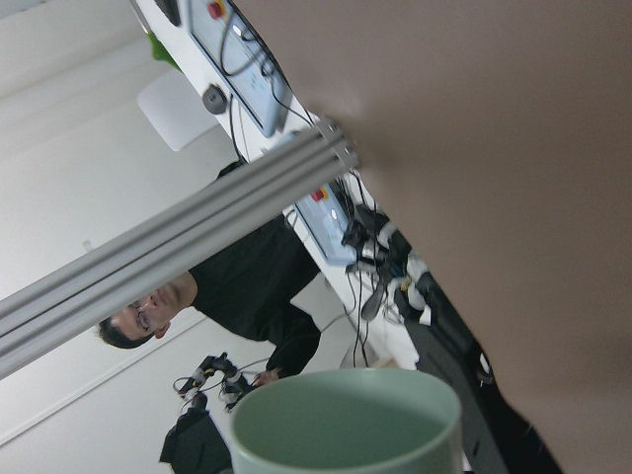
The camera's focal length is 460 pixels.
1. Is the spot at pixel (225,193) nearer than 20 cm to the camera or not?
no
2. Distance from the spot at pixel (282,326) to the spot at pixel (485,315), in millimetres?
1129
